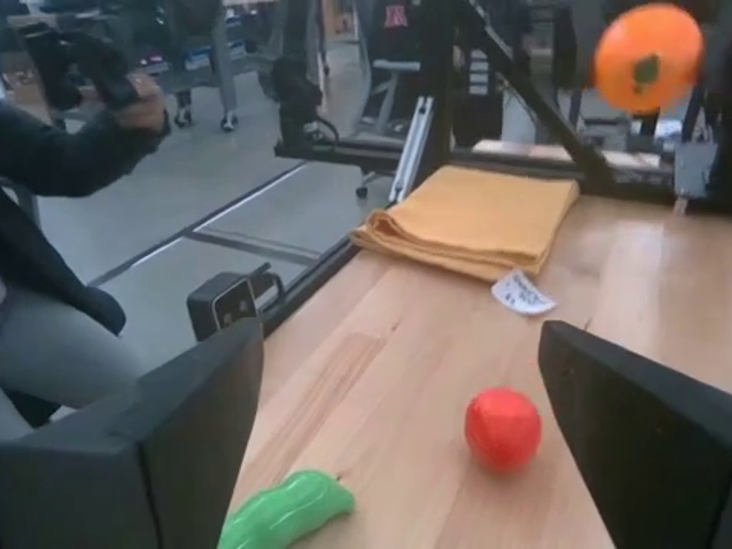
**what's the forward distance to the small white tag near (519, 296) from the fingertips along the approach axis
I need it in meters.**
approximately 0.300 m

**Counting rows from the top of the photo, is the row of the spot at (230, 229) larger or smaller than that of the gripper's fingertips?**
smaller

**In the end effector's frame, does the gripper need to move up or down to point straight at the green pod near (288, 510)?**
down

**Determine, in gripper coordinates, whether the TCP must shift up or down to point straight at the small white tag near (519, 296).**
down

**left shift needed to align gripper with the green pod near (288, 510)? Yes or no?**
yes

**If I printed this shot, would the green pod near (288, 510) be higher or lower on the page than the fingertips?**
lower

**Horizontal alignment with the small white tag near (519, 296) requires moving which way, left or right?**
right

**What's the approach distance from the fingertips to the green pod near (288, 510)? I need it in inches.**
approximately 3.5 in

